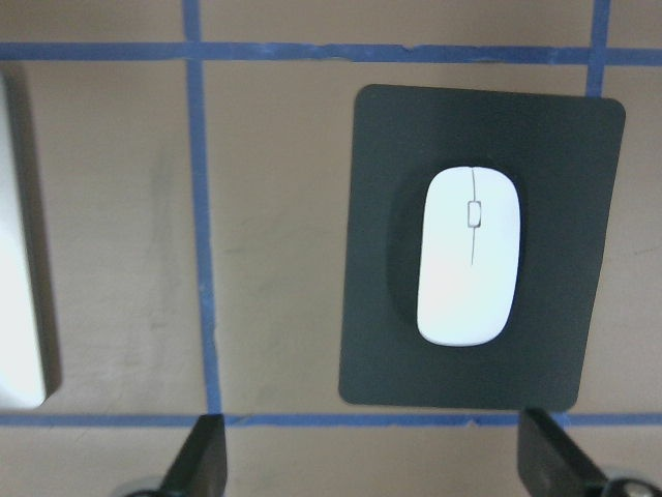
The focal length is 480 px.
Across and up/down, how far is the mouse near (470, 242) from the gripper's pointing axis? 2.7 inches to the right and 1.9 inches up.
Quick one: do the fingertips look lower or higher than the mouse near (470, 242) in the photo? Lower.
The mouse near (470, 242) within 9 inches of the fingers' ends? Yes.
